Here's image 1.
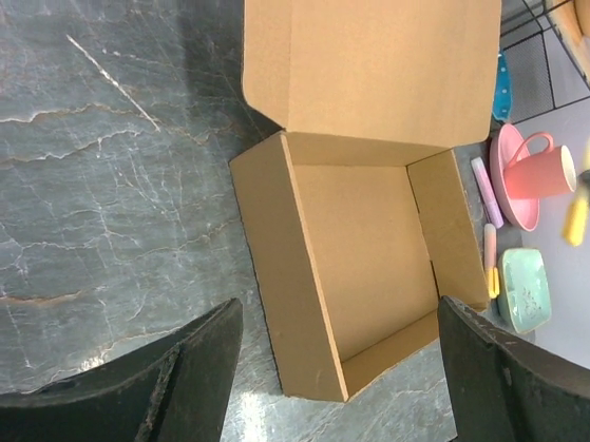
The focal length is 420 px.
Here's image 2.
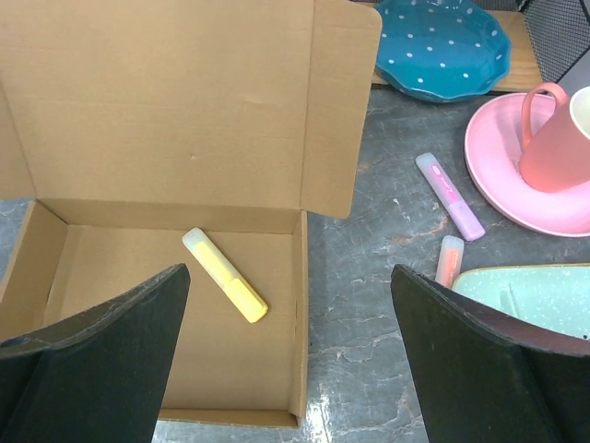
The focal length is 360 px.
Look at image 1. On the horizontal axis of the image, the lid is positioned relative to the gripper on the right.
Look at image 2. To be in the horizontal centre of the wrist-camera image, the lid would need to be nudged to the right.
